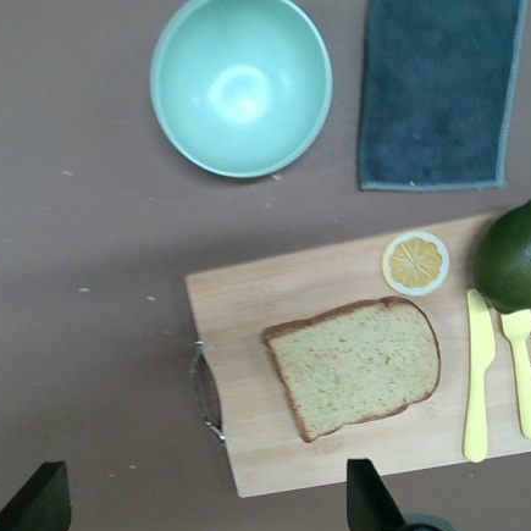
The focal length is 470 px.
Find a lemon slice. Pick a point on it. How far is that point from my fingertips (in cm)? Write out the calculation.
Where the fingertips would meet: at (208, 466), depth ≈ 16.4 cm
Lemon slice: at (416, 261), depth ≈ 41.9 cm
Forward = object depth - fingertip depth = 41.9 - 16.4 = 25.5 cm
Right of the fingertips ≈ 16.8 cm
Down from the fingertips ≈ -8.9 cm
Straight-line distance = √(forward² + right² + down²) = √(25.5² + 16.8² + (-8.9)²) = 31.8 cm
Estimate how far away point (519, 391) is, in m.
0.443
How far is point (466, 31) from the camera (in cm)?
38.1
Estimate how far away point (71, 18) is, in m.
0.394
